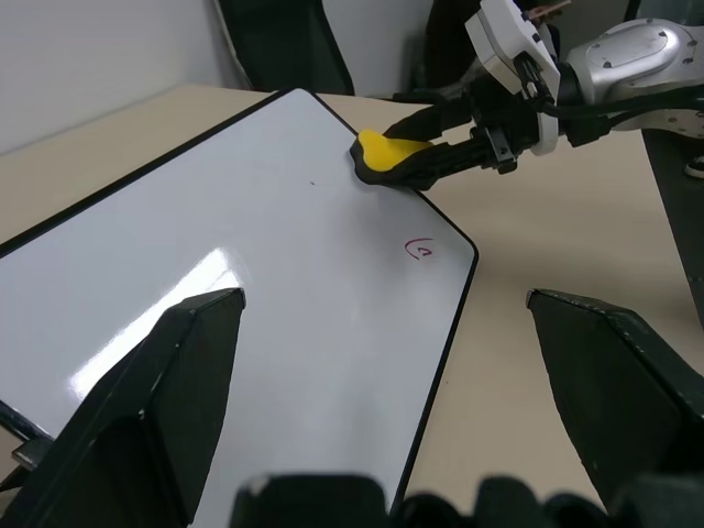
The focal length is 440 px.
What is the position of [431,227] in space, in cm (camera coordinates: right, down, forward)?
(6.0, -3.0, 32.8)

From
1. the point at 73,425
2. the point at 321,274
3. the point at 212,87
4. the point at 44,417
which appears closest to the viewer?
the point at 73,425

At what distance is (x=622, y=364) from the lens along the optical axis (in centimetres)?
7.0

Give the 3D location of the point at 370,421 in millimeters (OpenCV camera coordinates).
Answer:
(9, 75, 209)

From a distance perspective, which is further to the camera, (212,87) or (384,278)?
(212,87)

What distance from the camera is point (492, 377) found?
258 mm

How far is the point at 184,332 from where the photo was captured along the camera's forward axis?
0.231 ft

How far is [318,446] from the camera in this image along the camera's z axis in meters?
0.188

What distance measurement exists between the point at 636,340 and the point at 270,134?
0.807ft

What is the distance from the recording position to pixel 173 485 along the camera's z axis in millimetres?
65

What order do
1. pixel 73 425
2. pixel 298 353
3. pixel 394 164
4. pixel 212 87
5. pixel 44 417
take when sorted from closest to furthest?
pixel 73 425 → pixel 44 417 → pixel 298 353 → pixel 394 164 → pixel 212 87

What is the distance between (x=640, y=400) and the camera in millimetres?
66

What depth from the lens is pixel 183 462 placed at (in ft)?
0.222

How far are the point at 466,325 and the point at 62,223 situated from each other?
9.23 inches

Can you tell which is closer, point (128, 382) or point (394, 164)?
point (128, 382)

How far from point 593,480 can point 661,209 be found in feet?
1.408

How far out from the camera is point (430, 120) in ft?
1.020

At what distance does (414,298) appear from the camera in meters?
0.273

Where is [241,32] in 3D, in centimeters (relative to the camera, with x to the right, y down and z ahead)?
(-21.5, -45.6, 83.4)

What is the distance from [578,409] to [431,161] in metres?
0.239

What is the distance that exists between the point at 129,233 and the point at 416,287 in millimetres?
169

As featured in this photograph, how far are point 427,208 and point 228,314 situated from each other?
0.264m

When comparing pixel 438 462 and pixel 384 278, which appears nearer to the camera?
pixel 438 462
